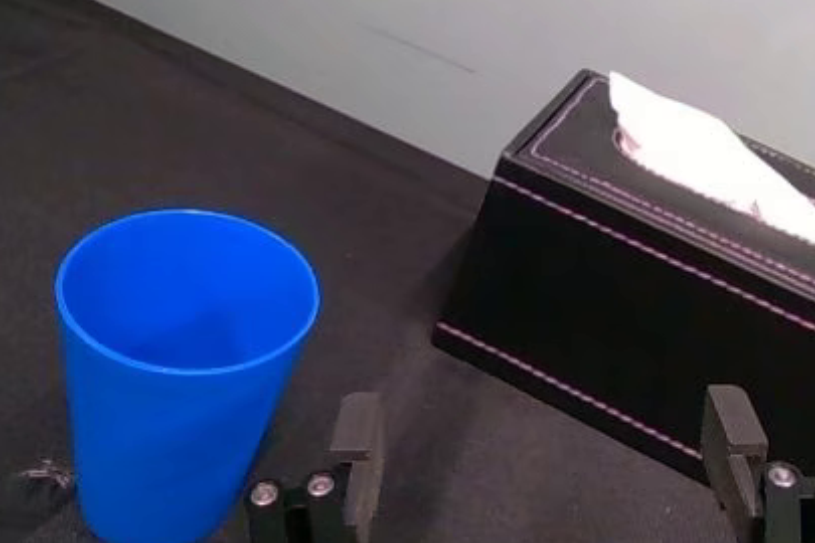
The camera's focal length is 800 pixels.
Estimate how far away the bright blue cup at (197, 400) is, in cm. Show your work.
Real size ~ 9.2 cm
Endpoints: (177, 211), (212, 528)
Apparent size = sqrt((212 - 177)**2 + (528 - 211)**2) = 319 px
Depth = focal length * real size / apparent size = 800 * 9.2 / 319 = 23.1 cm
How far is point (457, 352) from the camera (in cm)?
32.7
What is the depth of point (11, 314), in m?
0.28
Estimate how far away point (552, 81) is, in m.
0.70
